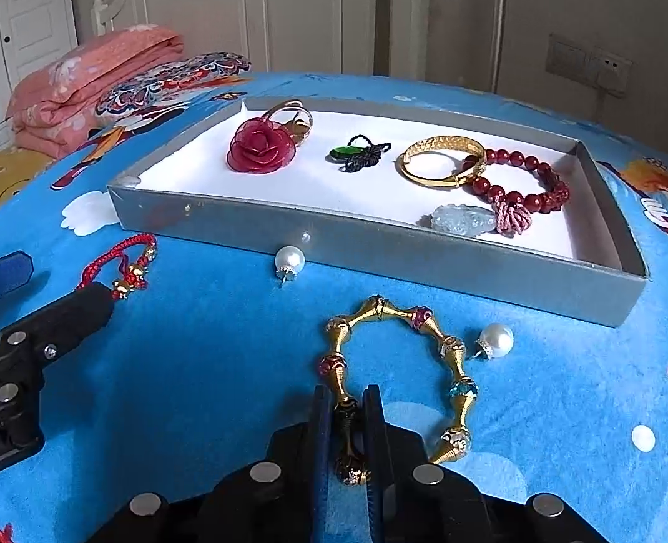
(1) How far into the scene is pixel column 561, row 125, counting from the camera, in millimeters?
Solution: around 371 millimeters
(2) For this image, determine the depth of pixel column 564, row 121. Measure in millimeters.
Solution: around 385 millimeters
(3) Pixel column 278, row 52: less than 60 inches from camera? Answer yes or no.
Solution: yes
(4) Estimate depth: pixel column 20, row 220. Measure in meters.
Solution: around 0.260 meters
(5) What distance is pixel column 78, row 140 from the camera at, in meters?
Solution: around 0.857 meters
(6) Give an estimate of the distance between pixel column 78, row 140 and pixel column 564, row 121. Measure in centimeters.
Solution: around 110.6 centimeters
